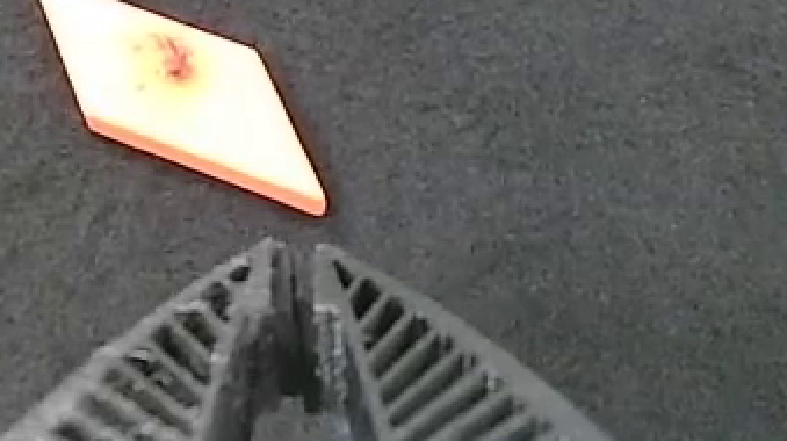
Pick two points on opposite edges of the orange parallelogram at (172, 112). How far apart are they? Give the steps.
Real span ≈ 2.6 cm
Edge pixels: (155, 157), (203, 31)
Apparent span = √((203 − 155)² + (157 − 31)²) = 135 px
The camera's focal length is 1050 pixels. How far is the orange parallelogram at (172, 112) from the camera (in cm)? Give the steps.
Depth = focal length × real span ÷ apparent span = 1050 × 2.6 ÷ 135 = 20.2 cm
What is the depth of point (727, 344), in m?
0.193
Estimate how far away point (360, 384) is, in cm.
11.0
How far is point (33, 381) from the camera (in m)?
0.180
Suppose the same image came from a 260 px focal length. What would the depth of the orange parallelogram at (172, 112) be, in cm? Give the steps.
Depth = focal length × real span ÷ apparent span = 260 × 2.6 ÷ 135 = 5.0 cm
